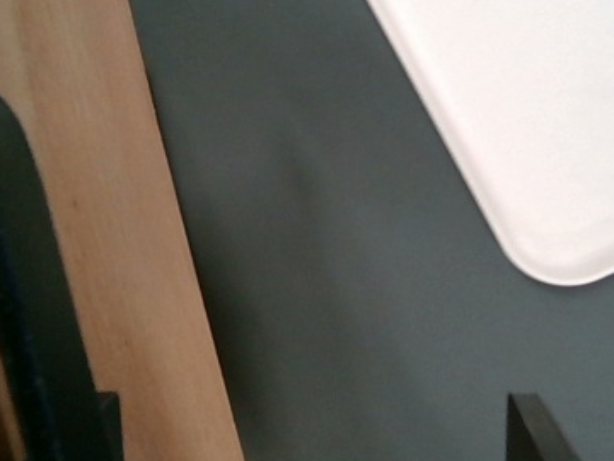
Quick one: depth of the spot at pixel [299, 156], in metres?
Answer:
0.380 metres.
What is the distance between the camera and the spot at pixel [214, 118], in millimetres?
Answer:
395 millimetres.
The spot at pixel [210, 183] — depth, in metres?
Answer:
0.403 metres.
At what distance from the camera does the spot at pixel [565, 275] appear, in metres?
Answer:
0.336 metres.
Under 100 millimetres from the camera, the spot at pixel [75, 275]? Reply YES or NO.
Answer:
NO.
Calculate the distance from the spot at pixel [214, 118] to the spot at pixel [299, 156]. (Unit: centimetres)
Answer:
5.8 centimetres.
